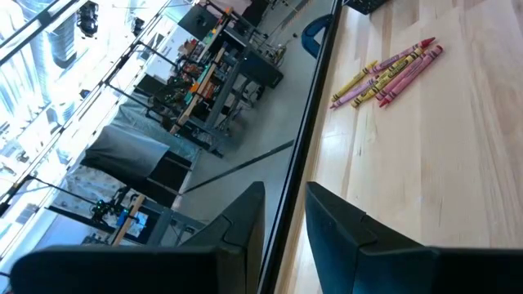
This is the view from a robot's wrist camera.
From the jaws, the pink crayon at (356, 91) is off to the right as seen in the photo.
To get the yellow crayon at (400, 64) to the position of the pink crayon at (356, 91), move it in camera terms 37 mm left, 21 mm down and 61 mm forward.
